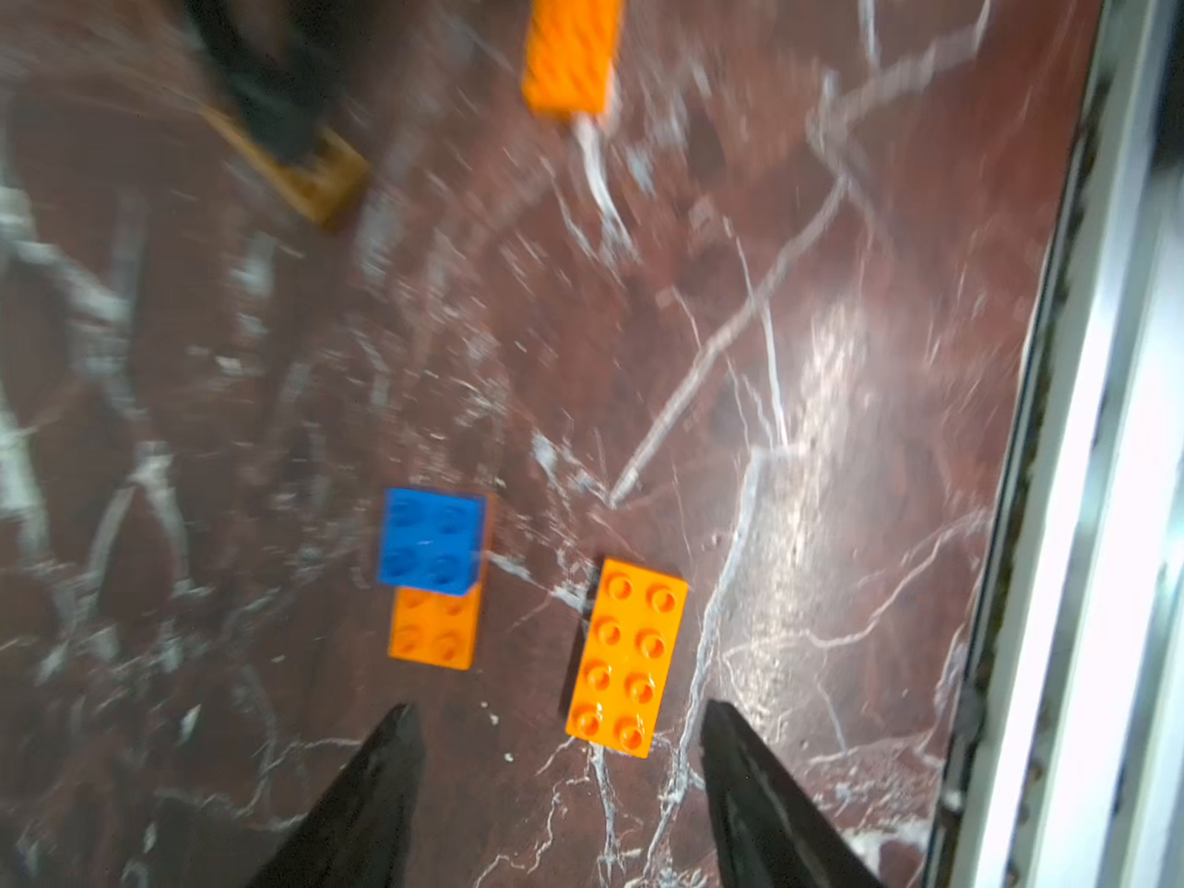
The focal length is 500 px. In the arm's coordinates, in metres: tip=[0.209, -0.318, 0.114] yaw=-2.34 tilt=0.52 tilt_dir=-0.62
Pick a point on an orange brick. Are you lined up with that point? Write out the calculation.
Orange brick: at (638, 612)
Going straight down, the gripper lands at: (581, 589)
Error right in the picture ≈ 0.023 m
Error up in the picture ≈ -0.006 m
Picture right, in the arm's axes = (cos(yaw), sin(yaw)) = (cos(-2.34), sin(-2.34)) = (-0.696, -0.718)
Picture up, in the arm's axes = (-sin(yaw), cos(yaw)) = (0.718, -0.696)
Move = error right * picture right + error up * picture up = 0.023 * (-0.696, -0.718) + (-0.006) * (0.718, -0.696) = (-0.020, -0.012) m
New position = tip + move = (0.209, -0.318) + (-0.020, -0.012) = (0.189, -0.330) m
Distance to move = sqrt((-0.020)^2 + (-0.012)^2) = 0.023 m
Lined up (within 0.02 m)? 0.023 >= 0.02, so no
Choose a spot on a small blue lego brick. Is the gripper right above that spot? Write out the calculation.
Small blue lego brick: at (431, 547)
Going straight down, the gripper lands at: (581, 589)
Error right in the picture ≈ -0.051 m
Error up in the picture ≈ 0.019 m
Picture right, in the arm's axes = (cos(yaw), sin(yaw)) = (cos(-2.34), sin(-2.34)) = (-0.696, -0.718)
Picture up, in the arm's axes = (-sin(yaw), cos(yaw)) = (0.718, -0.696)
Move = error right * picture right + error up * picture up = -0.051 * (-0.696, -0.718) + 0.019 * (0.718, -0.696) = (0.049, 0.023) m
New position = tip + move = (0.209, -0.318) + (0.049, 0.023) = (0.258, -0.295) m
Distance to move = sqrt(0.049^2 + 0.023^2) = 0.054 m
Lined up (within 0.02 m)? 0.054 >= 0.02, so no
